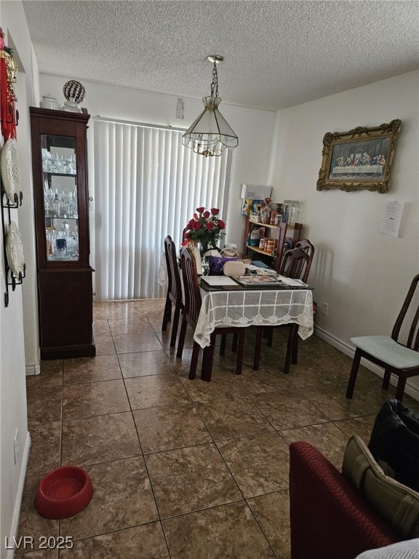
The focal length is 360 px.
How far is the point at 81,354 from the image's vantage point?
3096 mm

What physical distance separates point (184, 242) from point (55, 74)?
228 centimetres

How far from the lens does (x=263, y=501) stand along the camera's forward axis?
180 cm

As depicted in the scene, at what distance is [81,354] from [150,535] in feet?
5.90

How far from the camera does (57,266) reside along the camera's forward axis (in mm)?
2900

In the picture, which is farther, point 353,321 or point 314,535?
point 353,321

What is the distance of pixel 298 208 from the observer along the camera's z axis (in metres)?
4.23

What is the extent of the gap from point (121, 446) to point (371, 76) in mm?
3449

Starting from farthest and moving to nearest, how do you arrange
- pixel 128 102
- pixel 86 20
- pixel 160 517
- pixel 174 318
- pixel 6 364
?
pixel 128 102 > pixel 174 318 > pixel 86 20 > pixel 160 517 > pixel 6 364

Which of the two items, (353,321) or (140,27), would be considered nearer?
(140,27)

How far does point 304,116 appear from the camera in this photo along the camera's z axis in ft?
13.6

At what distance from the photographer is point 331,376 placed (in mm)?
3111

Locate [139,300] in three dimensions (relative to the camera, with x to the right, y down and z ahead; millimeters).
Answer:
(-919, 281, 4680)

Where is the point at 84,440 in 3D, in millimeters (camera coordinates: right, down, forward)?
(-744, 955, 2119)

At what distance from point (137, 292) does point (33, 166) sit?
2.29m

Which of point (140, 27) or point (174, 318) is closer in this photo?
point (140, 27)

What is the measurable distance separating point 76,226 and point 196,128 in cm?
125

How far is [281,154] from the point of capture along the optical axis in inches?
182

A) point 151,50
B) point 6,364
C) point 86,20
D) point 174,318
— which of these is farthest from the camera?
point 174,318

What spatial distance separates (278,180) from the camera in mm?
4691

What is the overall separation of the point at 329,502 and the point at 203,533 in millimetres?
827

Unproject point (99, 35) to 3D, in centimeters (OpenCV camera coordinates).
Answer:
(-81, -180, 263)

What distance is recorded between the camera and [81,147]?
2.79m
